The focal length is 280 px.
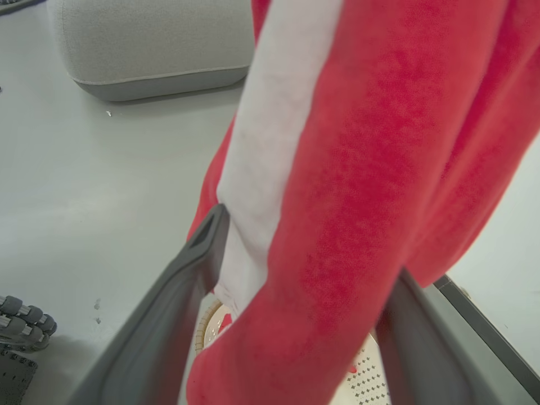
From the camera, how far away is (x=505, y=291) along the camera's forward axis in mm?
484

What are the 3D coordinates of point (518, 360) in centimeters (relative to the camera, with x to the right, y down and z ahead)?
(44.8, 28.5, 48.2)

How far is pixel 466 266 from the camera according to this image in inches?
21.33

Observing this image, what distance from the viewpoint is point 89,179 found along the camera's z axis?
1.482 feet

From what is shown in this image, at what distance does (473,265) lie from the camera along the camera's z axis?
20.82 inches

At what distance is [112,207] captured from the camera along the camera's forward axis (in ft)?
1.412

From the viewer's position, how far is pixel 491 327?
20.31 inches

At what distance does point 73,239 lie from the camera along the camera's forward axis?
1.287ft

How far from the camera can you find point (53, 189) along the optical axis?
0.432 m

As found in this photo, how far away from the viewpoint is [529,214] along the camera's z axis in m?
0.425
